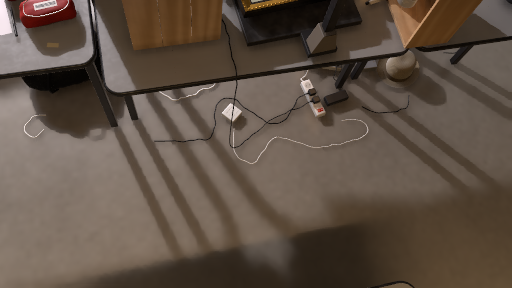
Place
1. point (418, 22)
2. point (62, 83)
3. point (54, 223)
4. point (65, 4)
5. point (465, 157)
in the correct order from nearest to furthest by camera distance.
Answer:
point (65, 4)
point (418, 22)
point (54, 223)
point (62, 83)
point (465, 157)

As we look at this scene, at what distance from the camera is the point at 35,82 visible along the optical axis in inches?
93.73

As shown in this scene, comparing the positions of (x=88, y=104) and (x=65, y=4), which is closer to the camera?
(x=65, y=4)

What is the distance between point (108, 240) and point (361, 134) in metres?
1.400

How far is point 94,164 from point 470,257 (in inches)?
76.08

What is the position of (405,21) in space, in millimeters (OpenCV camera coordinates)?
(610, -500, 1965)

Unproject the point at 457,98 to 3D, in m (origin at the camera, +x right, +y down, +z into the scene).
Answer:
(1.149, -0.259, 2.746)

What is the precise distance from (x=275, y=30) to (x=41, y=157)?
1339 mm

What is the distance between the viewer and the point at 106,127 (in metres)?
2.461

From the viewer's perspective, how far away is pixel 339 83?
2.622 metres

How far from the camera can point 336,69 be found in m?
2.674

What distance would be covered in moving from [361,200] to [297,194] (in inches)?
13.07

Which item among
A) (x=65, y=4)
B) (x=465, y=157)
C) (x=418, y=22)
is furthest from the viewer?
(x=465, y=157)

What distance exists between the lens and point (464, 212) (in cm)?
249.9

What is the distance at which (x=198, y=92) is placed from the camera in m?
2.580

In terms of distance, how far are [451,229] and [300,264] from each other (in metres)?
0.810

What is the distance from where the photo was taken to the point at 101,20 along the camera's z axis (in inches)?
72.15

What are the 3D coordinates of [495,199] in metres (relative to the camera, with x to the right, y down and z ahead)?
(1.265, 0.293, 2.544)

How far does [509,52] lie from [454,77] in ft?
1.391

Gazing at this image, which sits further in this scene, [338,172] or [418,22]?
[338,172]

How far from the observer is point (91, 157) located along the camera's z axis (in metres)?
2.396

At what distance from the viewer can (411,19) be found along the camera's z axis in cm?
197.2
